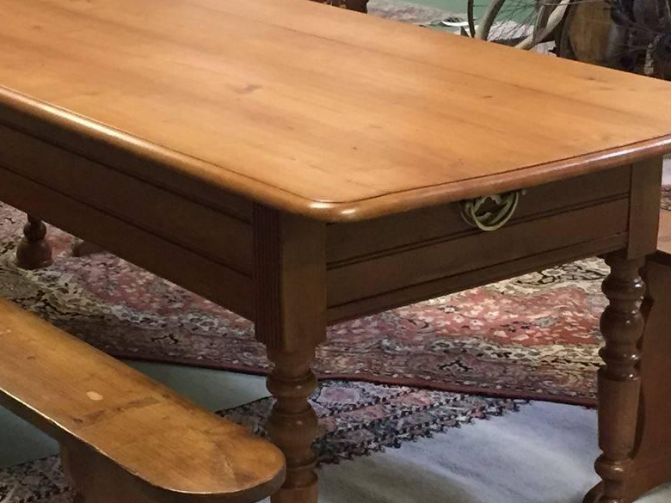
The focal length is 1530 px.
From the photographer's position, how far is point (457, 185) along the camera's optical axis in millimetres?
2008

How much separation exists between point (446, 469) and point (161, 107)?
43.5 inches

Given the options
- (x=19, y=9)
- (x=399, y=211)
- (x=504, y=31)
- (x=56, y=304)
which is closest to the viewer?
(x=399, y=211)

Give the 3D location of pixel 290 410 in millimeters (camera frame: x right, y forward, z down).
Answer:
(-65, 2204, 229)

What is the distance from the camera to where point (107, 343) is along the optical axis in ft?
12.0

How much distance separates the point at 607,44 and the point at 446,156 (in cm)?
327

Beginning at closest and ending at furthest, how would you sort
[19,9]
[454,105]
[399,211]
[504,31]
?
[399,211]
[454,105]
[19,9]
[504,31]

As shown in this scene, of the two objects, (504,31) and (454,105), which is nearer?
(454,105)

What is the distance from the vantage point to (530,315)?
385cm

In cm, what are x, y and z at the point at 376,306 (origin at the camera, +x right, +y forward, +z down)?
(6, 219, 8)

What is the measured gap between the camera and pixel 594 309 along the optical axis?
3.90 m

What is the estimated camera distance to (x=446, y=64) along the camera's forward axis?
266cm

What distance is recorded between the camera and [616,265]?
2.52m

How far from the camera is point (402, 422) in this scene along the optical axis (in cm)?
327

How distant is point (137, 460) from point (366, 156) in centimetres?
51

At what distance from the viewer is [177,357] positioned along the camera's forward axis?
3602 mm

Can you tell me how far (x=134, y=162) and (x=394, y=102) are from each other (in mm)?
414

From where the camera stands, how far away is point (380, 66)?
2632mm

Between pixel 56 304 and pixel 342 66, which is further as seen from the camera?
pixel 56 304

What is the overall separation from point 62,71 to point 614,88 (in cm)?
90

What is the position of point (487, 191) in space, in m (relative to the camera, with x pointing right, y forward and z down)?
(0.20, 2.03, -0.08)

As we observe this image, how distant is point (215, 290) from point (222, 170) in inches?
9.9

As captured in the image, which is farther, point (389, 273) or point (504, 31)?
point (504, 31)
